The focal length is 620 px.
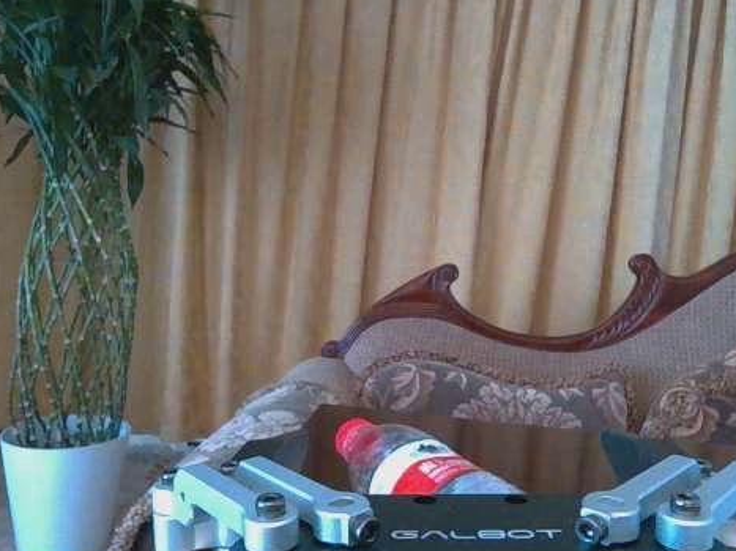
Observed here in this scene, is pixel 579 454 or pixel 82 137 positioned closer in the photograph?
pixel 579 454

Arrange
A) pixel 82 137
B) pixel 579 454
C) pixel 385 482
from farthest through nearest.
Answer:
pixel 82 137, pixel 579 454, pixel 385 482

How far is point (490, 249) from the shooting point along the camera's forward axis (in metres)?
2.30

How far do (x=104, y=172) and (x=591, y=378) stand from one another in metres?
1.42

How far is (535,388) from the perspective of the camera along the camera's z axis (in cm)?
155.5

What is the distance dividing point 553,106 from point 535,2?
37.7 cm

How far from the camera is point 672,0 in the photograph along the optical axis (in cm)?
210.9

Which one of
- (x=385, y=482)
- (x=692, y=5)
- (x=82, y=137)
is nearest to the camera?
(x=385, y=482)

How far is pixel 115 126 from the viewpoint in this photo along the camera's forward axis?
1733mm

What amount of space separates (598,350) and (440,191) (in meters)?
0.88

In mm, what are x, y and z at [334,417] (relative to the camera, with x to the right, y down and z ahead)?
(-32, 140, 611)

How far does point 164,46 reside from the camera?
1.73 meters

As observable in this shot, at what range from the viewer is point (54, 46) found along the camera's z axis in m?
1.61

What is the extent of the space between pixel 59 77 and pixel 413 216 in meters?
1.20

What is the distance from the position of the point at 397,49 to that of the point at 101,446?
5.355ft

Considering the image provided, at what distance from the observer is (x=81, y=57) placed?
1.64 m

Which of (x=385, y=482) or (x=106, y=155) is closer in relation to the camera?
(x=385, y=482)

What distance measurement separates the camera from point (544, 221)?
2240mm

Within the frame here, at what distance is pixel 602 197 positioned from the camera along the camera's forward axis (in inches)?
86.08

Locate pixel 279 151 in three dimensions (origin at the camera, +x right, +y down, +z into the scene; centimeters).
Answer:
(-32.2, -45.7, 236.0)

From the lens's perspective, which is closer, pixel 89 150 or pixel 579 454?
pixel 579 454

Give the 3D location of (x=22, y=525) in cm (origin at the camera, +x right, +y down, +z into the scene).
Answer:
(-94.0, 68.6, 175.6)

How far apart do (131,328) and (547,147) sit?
4.987ft
